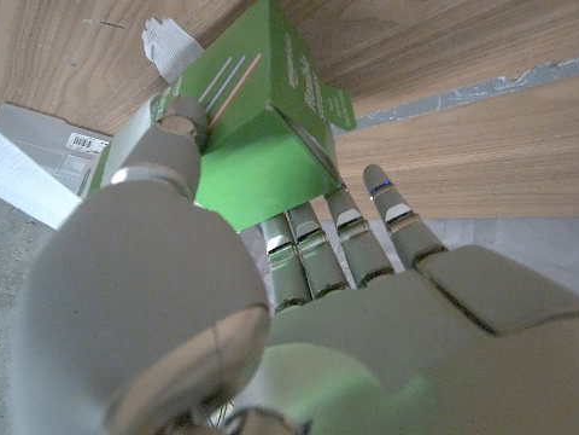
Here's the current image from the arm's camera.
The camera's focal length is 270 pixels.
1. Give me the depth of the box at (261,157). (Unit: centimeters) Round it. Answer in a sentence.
The z-distance from the camera to the box at (261,157) is 11 cm.
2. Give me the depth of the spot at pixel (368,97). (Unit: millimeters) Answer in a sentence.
The distance between the lens and the spot at pixel (368,97) is 245 mm.
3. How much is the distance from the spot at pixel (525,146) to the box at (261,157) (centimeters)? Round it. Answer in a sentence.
The straight-line distance between the spot at pixel (525,146) and the box at (261,157) is 28 cm.
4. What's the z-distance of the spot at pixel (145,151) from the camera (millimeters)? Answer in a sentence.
The camera sees the spot at pixel (145,151) at a depth of 76 mm.
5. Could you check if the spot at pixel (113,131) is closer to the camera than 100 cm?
Yes
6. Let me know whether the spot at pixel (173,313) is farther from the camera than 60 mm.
No
